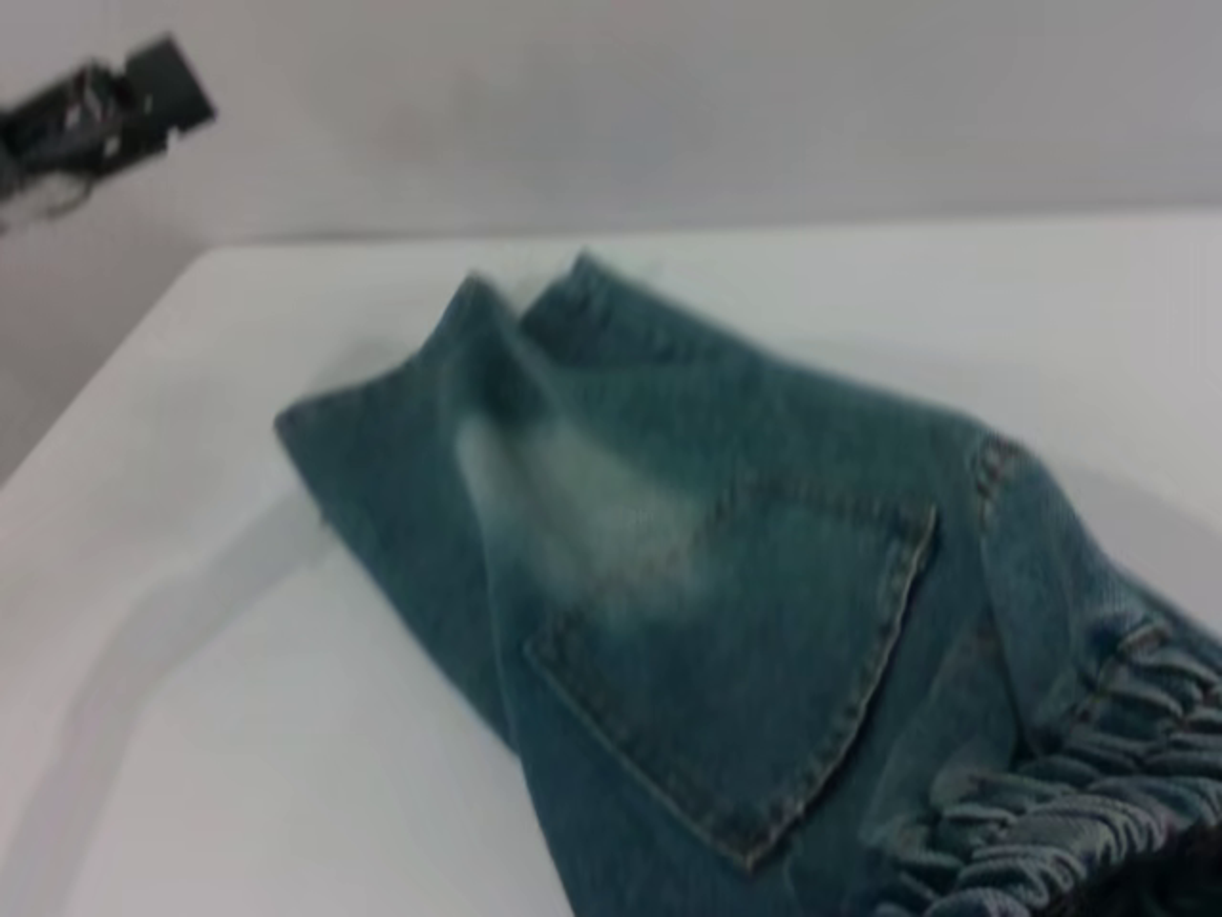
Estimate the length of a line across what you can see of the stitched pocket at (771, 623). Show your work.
Physical size ≈ 12.4 cm
Edge pixels: (627, 768), (890, 505)
Apparent size = sqrt((890 - 627)^2 + (768 - 505)^2) = 372 px
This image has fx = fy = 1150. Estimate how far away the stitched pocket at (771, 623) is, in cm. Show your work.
Distance from the camera = focal length * physical size / apparent size = 1150 * 12.4 / 372 = 38.3 cm
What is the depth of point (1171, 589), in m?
0.334
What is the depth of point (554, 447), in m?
0.507
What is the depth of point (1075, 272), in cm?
43.1
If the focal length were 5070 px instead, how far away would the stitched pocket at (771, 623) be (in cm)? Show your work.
Distance from the camera = focal length * physical size / apparent size = 5070 * 12.4 / 372 = 169.0 cm
